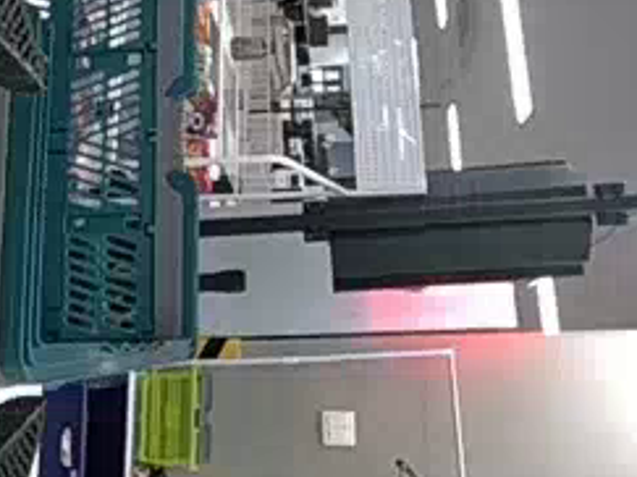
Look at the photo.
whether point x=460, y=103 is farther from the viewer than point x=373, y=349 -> Yes
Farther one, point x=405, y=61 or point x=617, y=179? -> point x=617, y=179
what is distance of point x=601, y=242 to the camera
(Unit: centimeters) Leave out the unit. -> 329
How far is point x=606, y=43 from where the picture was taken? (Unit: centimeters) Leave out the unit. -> 334
